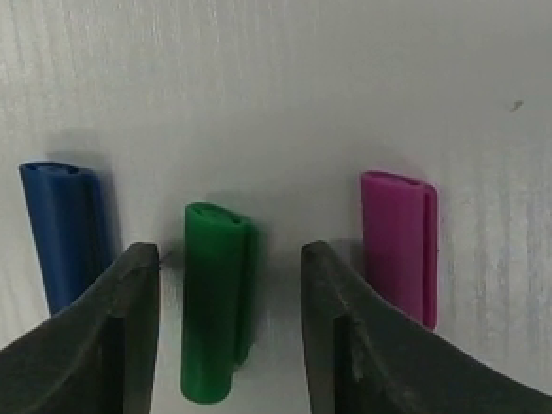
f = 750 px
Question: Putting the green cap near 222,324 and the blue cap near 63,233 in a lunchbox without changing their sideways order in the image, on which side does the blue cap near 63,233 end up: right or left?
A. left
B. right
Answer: A. left

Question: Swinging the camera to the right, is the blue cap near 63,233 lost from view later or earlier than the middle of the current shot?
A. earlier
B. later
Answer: A. earlier

